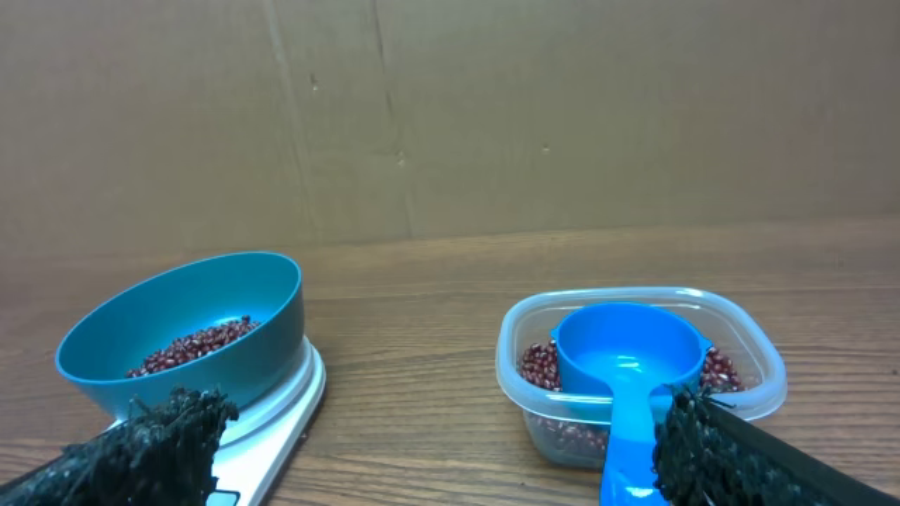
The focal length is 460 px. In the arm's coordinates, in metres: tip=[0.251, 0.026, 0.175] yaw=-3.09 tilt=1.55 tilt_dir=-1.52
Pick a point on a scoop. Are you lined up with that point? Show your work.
Scoop: pixel (629, 349)
Spot straight below the gripper: below the image
Offset right in the image ≈ 0.110 m
Offset up in the image ≈ 0.185 m
Image right, in the arm's axes = (cos(yaw), sin(yaw)) = (cos(-3.09), sin(-3.09)) = (-0.999, -0.052)
Image up, in the arm's axes = (-sin(yaw), cos(yaw)) = (0.052, -0.999)
Move = offset right * image right + offset up * image up = 0.110 * (-0.999, -0.052) + 0.185 * (0.052, -0.999) = (-0.100, -0.191) m
New position = tip + move = (0.251, 0.026) + (-0.100, -0.191) = (0.151, -0.165) m
Length of the move = sqrt((-0.100)^2 + (-0.191)^2) = 0.216 m
Lined up (within 0.02 m)? 0.216 >= 0.02, so no
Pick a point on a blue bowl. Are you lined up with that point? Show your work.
Blue bowl: pixel (227, 287)
Spot straight below the gripper: below the image
Offset right in the image ≈ -0.217 m
Offset up in the image ≈ 0.287 m
Image right, in the arm's axes = (cos(yaw), sin(yaw)) = (cos(-3.09), sin(-3.09)) = (-0.999, -0.052)
Image up, in the arm's axes = (-sin(yaw), cos(yaw)) = (0.052, -0.999)
Move = offset right * image right + offset up * image up = -0.217 * (-0.999, -0.052) + 0.287 * (0.052, -0.999) = (0.232, -0.275) m
New position = tip + move = (0.251, 0.026) + (0.232, -0.275) = (0.483, -0.249) m
Length of the move = sqrt(0.232^2 + (-0.275)^2) = 0.360 m
Lined up (within 0.02 m)? 0.360 >= 0.02, so no
